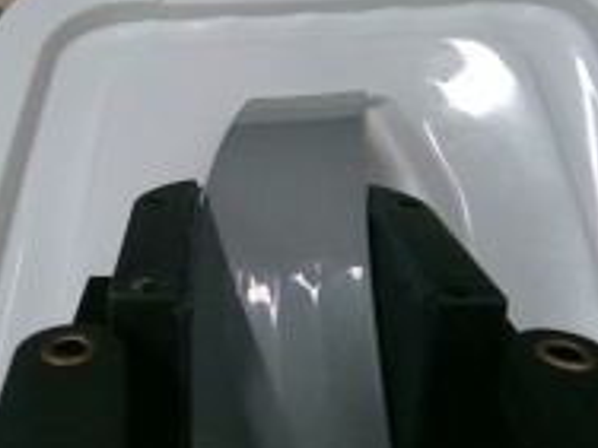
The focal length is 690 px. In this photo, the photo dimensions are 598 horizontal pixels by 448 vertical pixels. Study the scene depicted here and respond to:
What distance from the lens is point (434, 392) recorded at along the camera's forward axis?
0.250 ft

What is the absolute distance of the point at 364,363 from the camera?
8.0cm

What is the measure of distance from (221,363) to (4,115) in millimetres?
113

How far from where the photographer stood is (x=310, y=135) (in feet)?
0.330

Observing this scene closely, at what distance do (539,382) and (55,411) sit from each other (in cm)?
4.4

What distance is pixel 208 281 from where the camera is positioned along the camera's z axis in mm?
86

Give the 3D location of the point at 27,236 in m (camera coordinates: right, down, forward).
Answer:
(-0.063, 0.003, 0.154)

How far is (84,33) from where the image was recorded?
0.179m

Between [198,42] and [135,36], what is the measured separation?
0.058 ft

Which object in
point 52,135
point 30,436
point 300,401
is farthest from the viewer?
point 52,135

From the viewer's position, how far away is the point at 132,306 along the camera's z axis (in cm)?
7.2

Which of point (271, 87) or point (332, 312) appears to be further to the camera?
point (271, 87)

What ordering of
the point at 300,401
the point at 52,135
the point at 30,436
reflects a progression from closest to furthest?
1. the point at 30,436
2. the point at 300,401
3. the point at 52,135

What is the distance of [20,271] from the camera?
0.148 metres

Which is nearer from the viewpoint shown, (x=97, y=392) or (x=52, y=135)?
(x=97, y=392)

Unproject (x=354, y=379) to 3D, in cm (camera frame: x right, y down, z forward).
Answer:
(0.6, 1.7, 8.0)

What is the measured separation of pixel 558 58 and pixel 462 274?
0.123m

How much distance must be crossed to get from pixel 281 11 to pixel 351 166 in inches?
3.96

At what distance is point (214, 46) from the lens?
0.180 metres

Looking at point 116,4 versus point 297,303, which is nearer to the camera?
point 297,303

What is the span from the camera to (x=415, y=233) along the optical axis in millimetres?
87

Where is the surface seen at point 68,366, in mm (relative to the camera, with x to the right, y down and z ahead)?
(-22, 14, 65)
